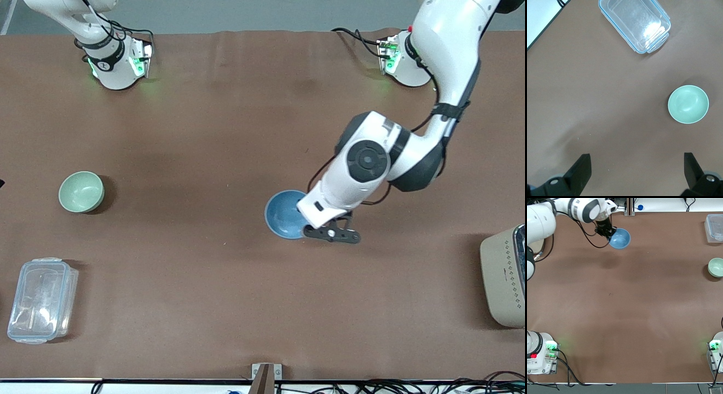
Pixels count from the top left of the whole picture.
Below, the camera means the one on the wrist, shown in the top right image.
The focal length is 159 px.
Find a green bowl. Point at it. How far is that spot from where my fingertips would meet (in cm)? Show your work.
Where the fingertips would meet: at (637, 156), depth ≈ 16.4 cm
Green bowl: at (688, 104), depth ≈ 56.0 cm
Forward = object depth - fingertip depth = 56.0 - 16.4 = 39.6 cm
Right of the fingertips ≈ 15.3 cm
Down from the fingertips ≈ -4.0 cm
Total distance = sqrt(forward^2 + right^2 + down^2) = sqrt(39.6^2 + 15.3^2 + (-4.0)^2) = 42.6 cm
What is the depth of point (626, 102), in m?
0.593
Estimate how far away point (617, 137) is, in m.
0.633
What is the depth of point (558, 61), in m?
0.577
